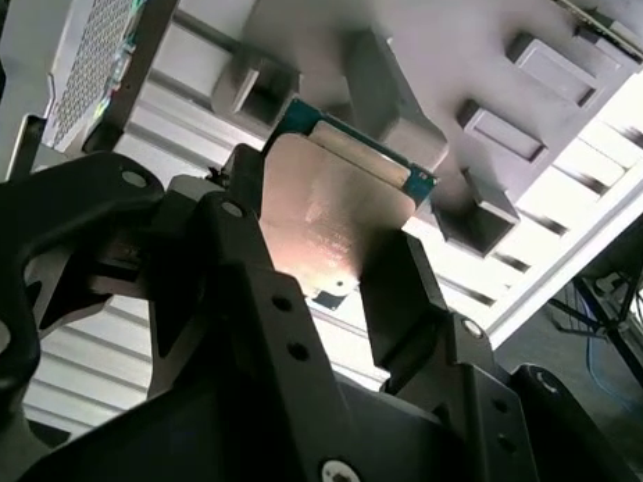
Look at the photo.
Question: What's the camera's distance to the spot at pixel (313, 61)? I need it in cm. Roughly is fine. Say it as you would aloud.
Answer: Thirty-three centimetres.

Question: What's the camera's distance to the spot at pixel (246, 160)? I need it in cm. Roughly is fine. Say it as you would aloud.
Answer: Fourteen centimetres.

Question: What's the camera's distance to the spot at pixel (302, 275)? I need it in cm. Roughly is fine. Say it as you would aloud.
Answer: Fifteen centimetres.

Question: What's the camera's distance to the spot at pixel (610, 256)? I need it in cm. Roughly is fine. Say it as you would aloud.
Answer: One hundred forty-four centimetres.

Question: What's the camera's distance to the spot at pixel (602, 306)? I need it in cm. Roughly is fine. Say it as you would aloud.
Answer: One hundred twenty-one centimetres.

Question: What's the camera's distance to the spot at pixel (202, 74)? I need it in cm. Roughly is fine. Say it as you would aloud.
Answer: Thirty-four centimetres.

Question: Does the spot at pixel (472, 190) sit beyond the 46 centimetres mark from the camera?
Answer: No.

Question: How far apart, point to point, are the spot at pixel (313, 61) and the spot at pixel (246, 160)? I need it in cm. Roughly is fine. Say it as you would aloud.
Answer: Twenty-two centimetres.

